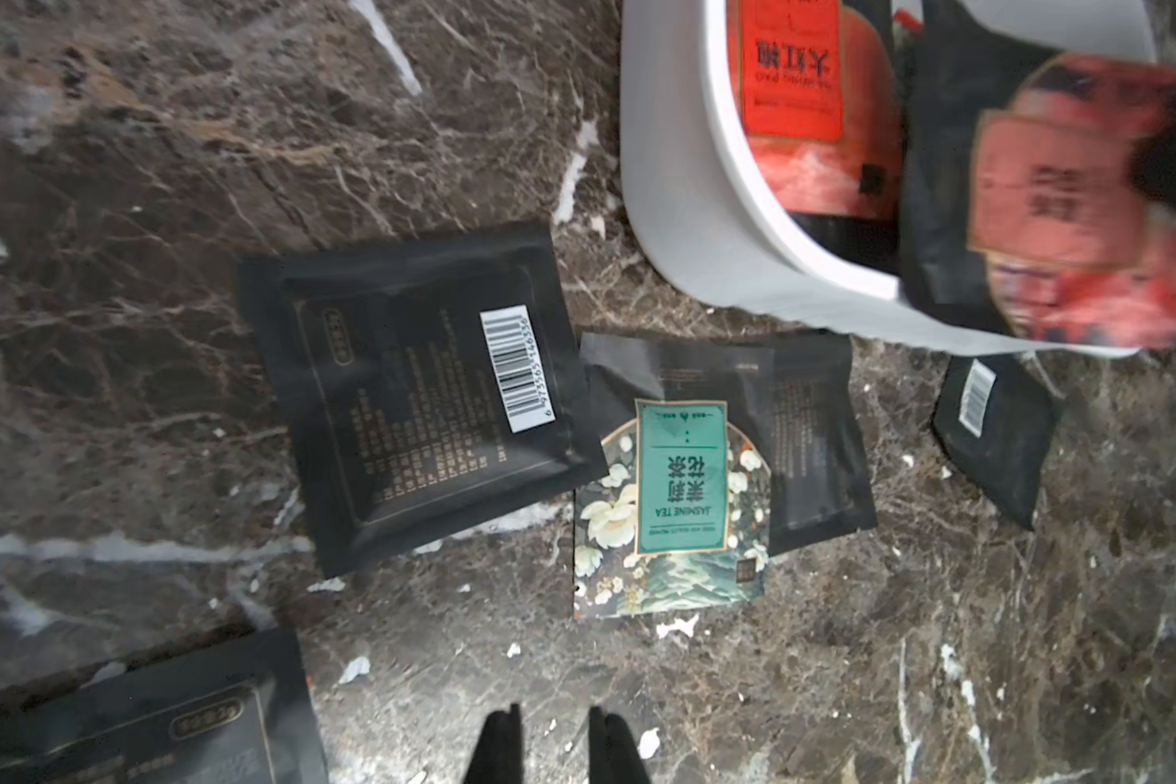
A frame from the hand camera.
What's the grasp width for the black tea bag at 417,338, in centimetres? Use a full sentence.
The black tea bag at 417,338 measures 8.6 cm across.
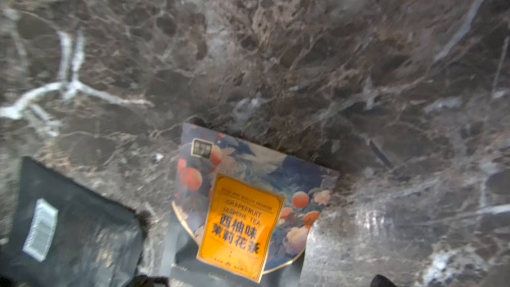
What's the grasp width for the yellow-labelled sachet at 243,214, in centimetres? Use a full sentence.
The yellow-labelled sachet at 243,214 measures 3.7 cm across.
